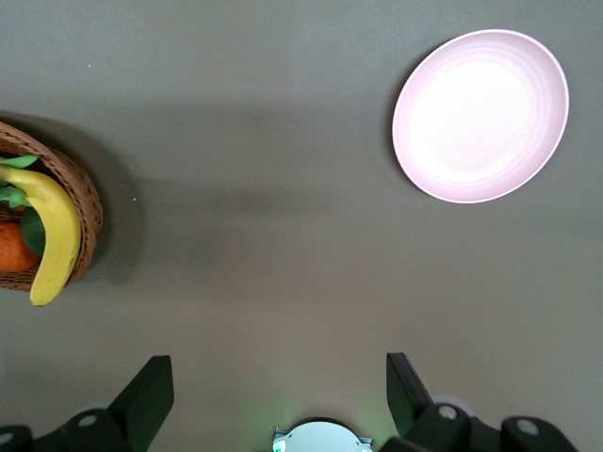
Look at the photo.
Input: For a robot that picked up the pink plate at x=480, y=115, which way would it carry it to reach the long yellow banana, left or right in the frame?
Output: left
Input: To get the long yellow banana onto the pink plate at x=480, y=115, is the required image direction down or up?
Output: up
